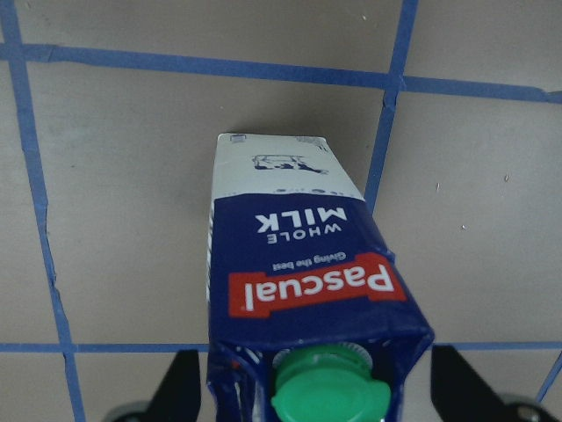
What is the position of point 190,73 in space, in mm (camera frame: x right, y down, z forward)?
(-58, -87, 257)

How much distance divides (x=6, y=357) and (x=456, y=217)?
1.293ft

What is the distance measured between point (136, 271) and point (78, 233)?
0.051m

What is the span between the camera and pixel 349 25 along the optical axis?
25.3 centimetres

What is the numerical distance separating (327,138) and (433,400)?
184 millimetres

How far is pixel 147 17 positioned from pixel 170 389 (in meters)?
0.212

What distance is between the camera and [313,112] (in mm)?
276

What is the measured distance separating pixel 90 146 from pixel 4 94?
57mm

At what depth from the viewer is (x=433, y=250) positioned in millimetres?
338

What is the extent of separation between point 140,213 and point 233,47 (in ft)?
0.439

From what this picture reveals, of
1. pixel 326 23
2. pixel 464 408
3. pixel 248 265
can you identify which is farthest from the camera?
pixel 326 23

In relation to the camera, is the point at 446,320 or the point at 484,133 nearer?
the point at 484,133

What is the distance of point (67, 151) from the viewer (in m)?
0.272

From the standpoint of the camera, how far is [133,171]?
0.929 ft

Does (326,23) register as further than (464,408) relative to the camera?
Yes

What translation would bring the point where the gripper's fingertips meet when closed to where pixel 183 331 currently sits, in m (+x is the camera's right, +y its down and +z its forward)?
(-0.098, 0.046, 0.192)

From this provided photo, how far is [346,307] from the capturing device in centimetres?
12.9

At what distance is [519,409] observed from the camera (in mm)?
104

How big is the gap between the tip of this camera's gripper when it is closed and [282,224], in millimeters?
54

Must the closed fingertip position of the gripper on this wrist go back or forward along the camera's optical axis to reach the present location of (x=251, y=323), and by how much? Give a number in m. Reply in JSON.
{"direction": "back", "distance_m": 0.034}

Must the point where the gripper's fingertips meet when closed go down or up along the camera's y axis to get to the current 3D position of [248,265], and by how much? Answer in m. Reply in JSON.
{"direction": "up", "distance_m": 0.038}

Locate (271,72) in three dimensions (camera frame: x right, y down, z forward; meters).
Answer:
(-0.007, -0.089, 0.262)

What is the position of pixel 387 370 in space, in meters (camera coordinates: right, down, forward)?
(0.033, 0.050, 0.128)

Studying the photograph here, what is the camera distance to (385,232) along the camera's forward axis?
32.6 cm

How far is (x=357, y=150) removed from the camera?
0.292 m

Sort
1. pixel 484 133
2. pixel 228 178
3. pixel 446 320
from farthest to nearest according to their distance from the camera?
pixel 446 320, pixel 484 133, pixel 228 178
